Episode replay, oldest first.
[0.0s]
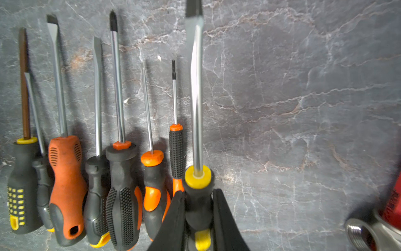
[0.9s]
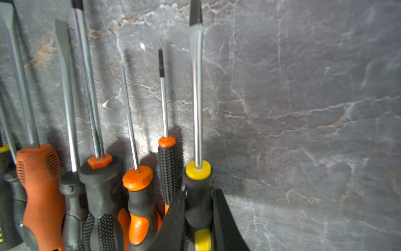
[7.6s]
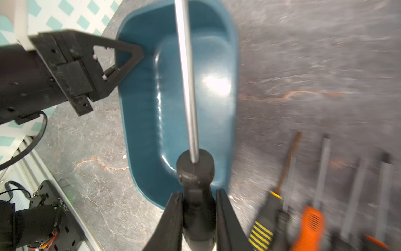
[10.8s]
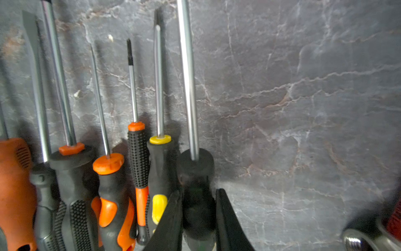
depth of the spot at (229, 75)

9.1 cm

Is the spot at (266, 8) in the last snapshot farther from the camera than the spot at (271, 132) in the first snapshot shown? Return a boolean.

False

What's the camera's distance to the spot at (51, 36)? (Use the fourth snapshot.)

8.8 cm

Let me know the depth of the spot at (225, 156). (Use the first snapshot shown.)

12.9 cm

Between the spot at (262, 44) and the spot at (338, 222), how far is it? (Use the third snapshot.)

29.4 cm

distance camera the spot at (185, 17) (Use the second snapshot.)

7.8 cm

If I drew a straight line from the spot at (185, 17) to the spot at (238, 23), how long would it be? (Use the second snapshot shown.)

2.9 cm

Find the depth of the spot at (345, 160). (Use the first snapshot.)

11.7 cm

